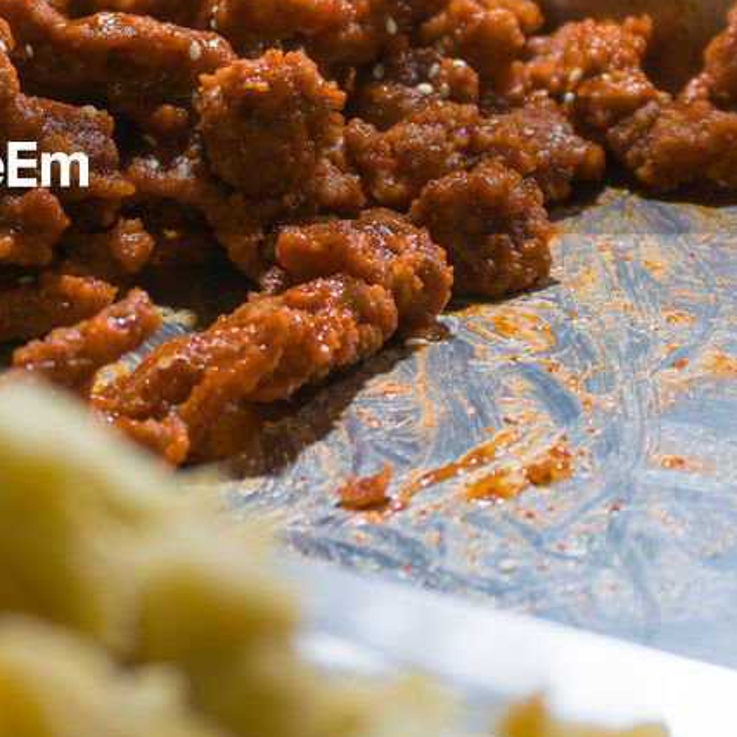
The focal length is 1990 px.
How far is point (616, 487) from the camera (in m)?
0.366
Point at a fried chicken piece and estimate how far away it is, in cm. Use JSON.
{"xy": [246, 360], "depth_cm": 37.3}
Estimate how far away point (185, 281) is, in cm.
43.1
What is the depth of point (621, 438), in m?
0.380
